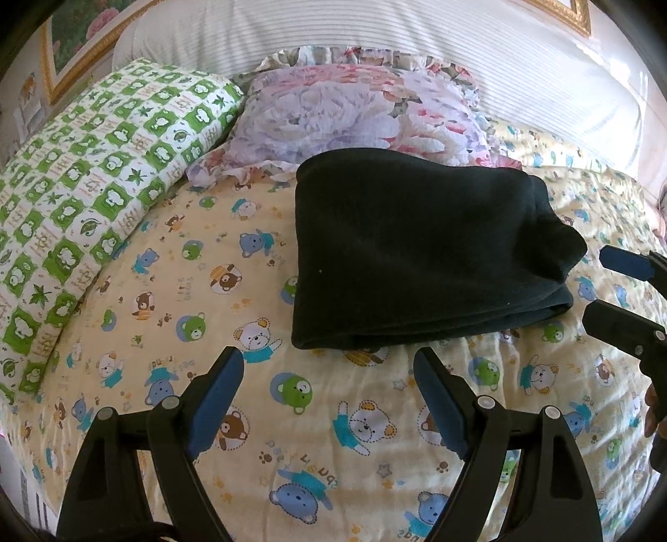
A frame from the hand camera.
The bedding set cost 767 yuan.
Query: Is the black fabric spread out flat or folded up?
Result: Folded up
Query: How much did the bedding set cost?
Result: The bedding set cost 767 yuan.
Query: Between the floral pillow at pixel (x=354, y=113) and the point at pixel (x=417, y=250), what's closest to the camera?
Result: The point at pixel (x=417, y=250).
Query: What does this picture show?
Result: Black robot grippers reach over a bed with patterned bedding, pillows and a piece of dark cloth on it.
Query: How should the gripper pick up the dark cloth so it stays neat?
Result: Grip all the layers together and lift gently
